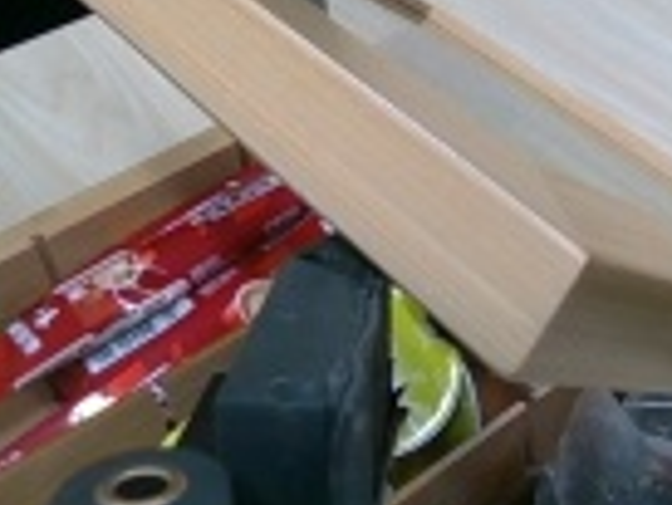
So how far is the point at (x=542, y=453) from the point at (x=228, y=203)? Answer in metres.
Roughly 0.118 m.
Given the point at (x=22, y=272) and the point at (x=659, y=110), return the one farther from the camera.
The point at (x=659, y=110).
What is the distance between the camera and the point at (x=424, y=389)? Answer in metres.
Roughly 0.287 m.
Range to the point at (x=203, y=370)? Answer in metres.
Roughly 0.293 m.
distance camera the point at (x=7, y=350)
Answer in metres.
Roughly 0.300 m.
Is the point at (x=542, y=453) nearer than 0.2 m to the camera or not? (yes/no)
No.
Along the viewing direction, how far away is the point at (x=228, y=203)? Answer in metres.
Roughly 0.324 m.
